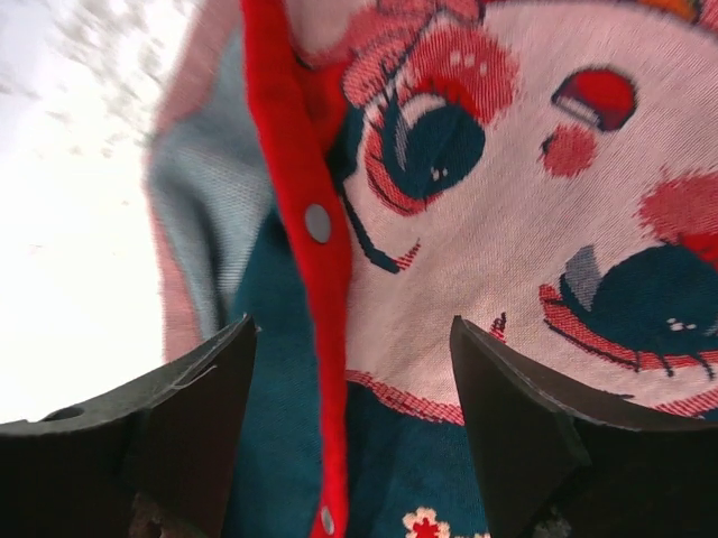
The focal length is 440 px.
Depth check: is the spot at pixel (247, 284) in front of the spot at pixel (514, 291) from the camera's point of view? Yes or no?
Answer:
No
Between the red hem near (282, 136) and the spot at pixel (26, 155), which is further from where the shot was taken?
Answer:
The spot at pixel (26, 155)
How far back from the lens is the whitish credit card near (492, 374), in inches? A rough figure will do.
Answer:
The camera can't see the whitish credit card from here.
How far from the camera would you say the spot at pixel (384, 252) is, in inches? A rough figure will do.
Answer:
Roughly 7 in
